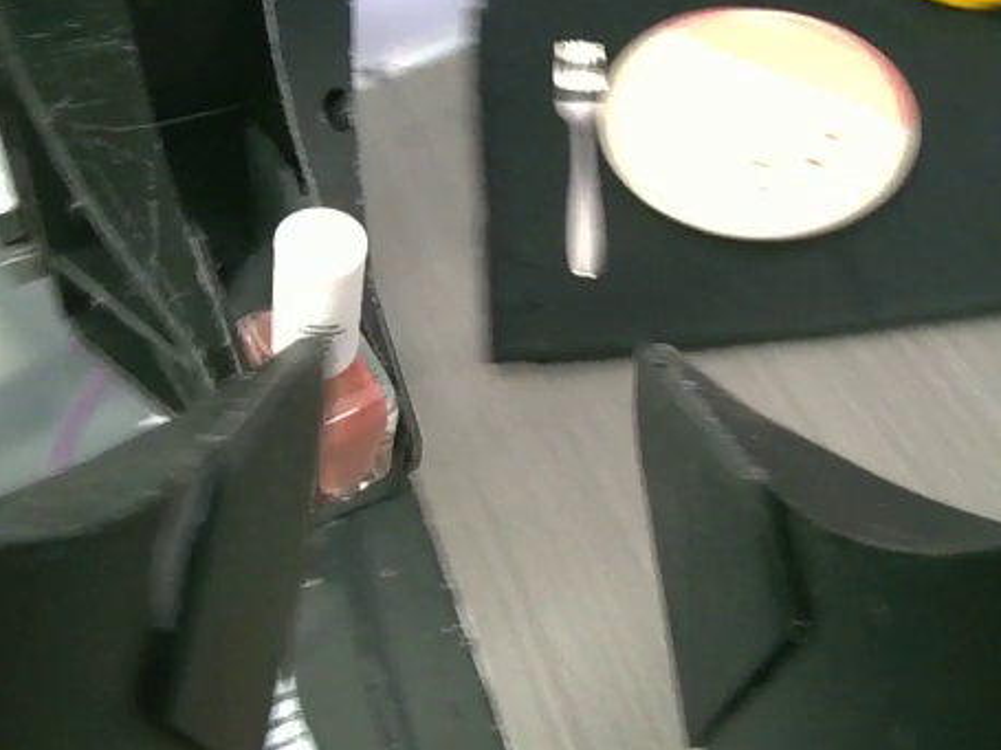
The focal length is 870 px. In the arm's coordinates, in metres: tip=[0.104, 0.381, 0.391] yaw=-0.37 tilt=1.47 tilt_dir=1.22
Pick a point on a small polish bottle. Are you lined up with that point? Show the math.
Small polish bottle: pixel (322, 245)
Spot straight below the gripper: (597, 680)
Gap right in the picture ≈ -0.022 m
Gap up in the picture ≈ 0.012 m
Picture right, in the arm's axes = (cos(yaw), sin(yaw)) = (cos(-0.37), sin(-0.37)) = (0.932, -0.362)
Picture up, in the arm's axes = (-sin(yaw), cos(yaw)) = (0.362, 0.932)
Move = gap right × picture right + gap up × picture up = -0.022 × (0.932, -0.362) + 0.012 × (0.362, 0.932) = (-0.016, 0.019) m
Target = tip + move = (0.104, 0.381) + (-0.016, 0.019) = (0.088, 0.400) m
Length of the move = √((-0.016)² + 0.019²) = 0.025 m
Lined up (within 0.02 m)? 0.025 ≥ 0.02, so no
